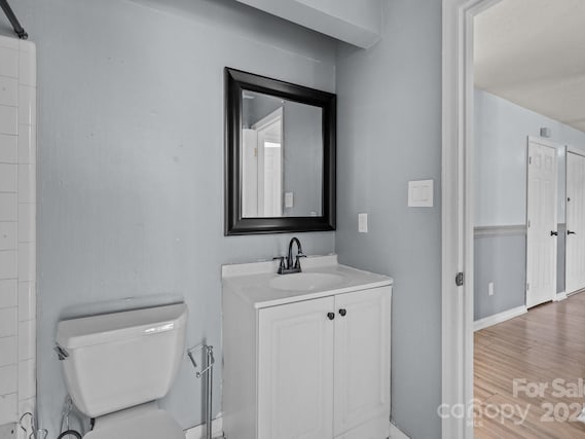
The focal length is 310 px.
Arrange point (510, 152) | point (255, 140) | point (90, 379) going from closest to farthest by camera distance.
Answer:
point (90, 379), point (255, 140), point (510, 152)

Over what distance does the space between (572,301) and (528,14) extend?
146 inches

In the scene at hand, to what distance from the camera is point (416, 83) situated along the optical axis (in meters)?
1.53

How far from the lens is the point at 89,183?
1.38 meters

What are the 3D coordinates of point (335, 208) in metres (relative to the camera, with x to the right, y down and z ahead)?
(0.29, -0.07, 2.08)

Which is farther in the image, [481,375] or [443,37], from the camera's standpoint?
[481,375]

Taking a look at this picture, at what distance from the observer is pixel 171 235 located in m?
1.57

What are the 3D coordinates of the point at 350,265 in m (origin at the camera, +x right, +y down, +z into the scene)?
(0.37, 0.29, 1.98)

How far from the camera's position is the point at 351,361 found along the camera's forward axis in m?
1.49

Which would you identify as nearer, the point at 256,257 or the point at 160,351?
the point at 160,351

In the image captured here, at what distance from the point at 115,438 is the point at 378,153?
1723 mm

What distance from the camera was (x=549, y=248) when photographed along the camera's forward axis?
12.9ft

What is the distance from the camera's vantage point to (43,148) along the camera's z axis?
1.29m

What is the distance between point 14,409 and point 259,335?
0.99 meters

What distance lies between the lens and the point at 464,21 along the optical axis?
4.39 ft

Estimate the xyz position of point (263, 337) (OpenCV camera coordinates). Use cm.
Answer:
(-12, 48, 127)

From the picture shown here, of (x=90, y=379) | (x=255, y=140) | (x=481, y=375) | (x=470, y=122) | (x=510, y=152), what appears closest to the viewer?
(x=90, y=379)

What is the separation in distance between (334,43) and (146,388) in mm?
2190

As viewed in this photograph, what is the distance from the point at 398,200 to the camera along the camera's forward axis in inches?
64.4

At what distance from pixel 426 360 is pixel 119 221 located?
1587mm

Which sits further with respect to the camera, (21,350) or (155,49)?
(155,49)

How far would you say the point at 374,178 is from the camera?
1.78 meters

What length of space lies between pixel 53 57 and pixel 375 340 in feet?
6.44
